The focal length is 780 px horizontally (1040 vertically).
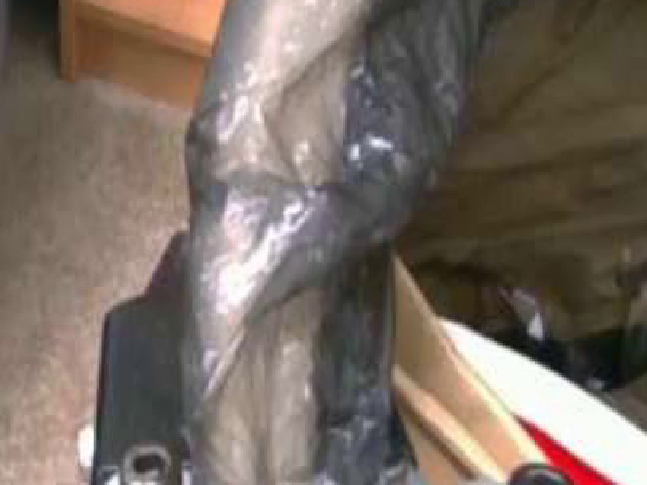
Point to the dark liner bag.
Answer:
(328,155)

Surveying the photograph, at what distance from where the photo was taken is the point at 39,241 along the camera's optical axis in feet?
1.806

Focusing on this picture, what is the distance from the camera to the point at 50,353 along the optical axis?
0.505 metres

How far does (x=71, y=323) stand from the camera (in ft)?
1.715

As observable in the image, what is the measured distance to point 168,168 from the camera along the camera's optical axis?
621mm

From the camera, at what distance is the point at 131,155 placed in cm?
61.6

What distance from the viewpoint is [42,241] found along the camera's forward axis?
1.808ft

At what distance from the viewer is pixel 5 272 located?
530mm

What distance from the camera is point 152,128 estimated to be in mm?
637

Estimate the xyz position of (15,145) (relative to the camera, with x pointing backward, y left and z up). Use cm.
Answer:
(-59.2, 24.3, 5.8)
